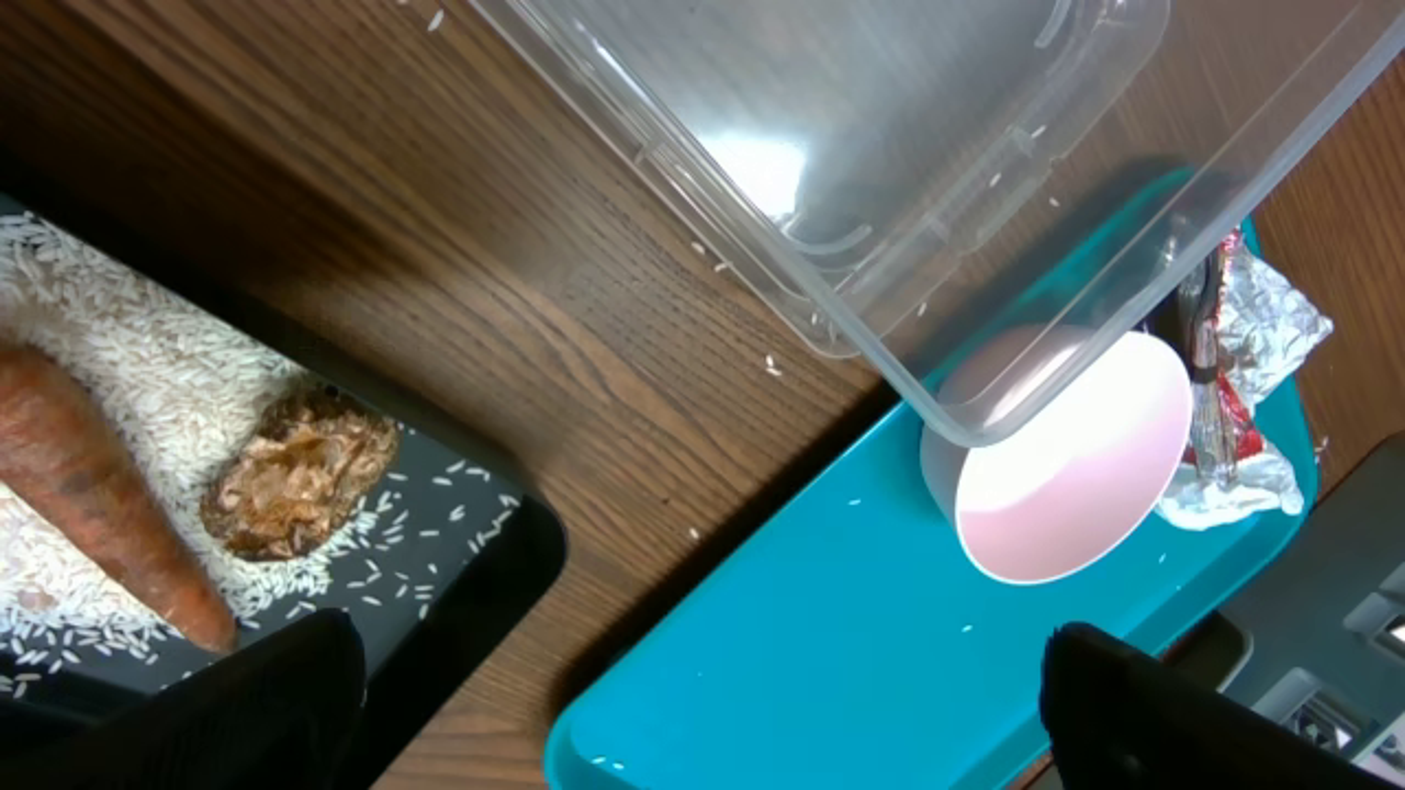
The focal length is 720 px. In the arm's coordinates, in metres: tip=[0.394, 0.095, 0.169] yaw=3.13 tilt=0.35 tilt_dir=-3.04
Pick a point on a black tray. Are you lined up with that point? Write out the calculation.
Black tray: pixel (426, 655)
Going straight down, the gripper lands at: (531, 299)
Offset right in the picture ≈ -0.052 m
Offset up in the picture ≈ -0.134 m
Picture right, in the arm's axes = (cos(yaw), sin(yaw)) = (cos(3.13), sin(3.13)) = (-1.000, 0.012)
Picture up, in the arm's axes = (-sin(yaw), cos(yaw)) = (-0.012, -1.000)
Move = offset right * picture right + offset up * picture up = -0.052 * (-1.000, 0.012) + (-0.134) * (-0.012, -1.000) = (0.054, 0.133) m
New position = tip + move = (0.394, 0.095) + (0.054, 0.133) = (0.448, 0.228) m
Distance to move = sqrt(0.054^2 + 0.133^2) = 0.144 m
Lined up (within 0.02 m)? 0.144 >= 0.02, so no
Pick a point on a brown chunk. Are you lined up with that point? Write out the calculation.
Brown chunk: pixel (315, 459)
Going straight down, the gripper lands at: (531, 299)
Offset right in the picture ≈ -0.073 m
Offset up in the picture ≈ -0.038 m
Picture right, in the arm's axes = (cos(yaw), sin(yaw)) = (cos(3.13), sin(3.13)) = (-1.000, 0.012)
Picture up, in the arm's axes = (-sin(yaw), cos(yaw)) = (-0.012, -1.000)
Move = offset right * picture right + offset up * picture up = -0.073 * (-1.000, 0.012) + (-0.038) * (-0.012, -1.000) = (0.073, 0.037) m
New position = tip + move = (0.394, 0.095) + (0.073, 0.037) = (0.467, 0.132) m
Distance to move = sqrt(0.073^2 + 0.037^2) = 0.082 m
Lined up (within 0.02 m)? 0.082 >= 0.02, so no
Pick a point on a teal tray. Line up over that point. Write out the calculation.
Teal tray: pixel (837, 670)
Going straight down, the gripper lands at: (531, 299)
Offset right in the picture ≈ 0.140 m
Offset up in the picture ≈ -0.213 m
Picture right, in the arm's axes = (cos(yaw), sin(yaw)) = (cos(3.13), sin(3.13)) = (-1.000, 0.012)
Picture up, in the arm's axes = (-sin(yaw), cos(yaw)) = (-0.012, -1.000)
Move = offset right * picture right + offset up * picture up = 0.140 * (-1.000, 0.012) + (-0.213) * (-0.012, -1.000) = (-0.137, 0.215) m
New position = tip + move = (0.394, 0.095) + (-0.137, 0.215) = (0.257, 0.310) m
Distance to move = sqrt((-0.137)^2 + 0.215^2) = 0.255 m
Lined up before the move (within 0.02 m)? 0.255 >= 0.02, so no
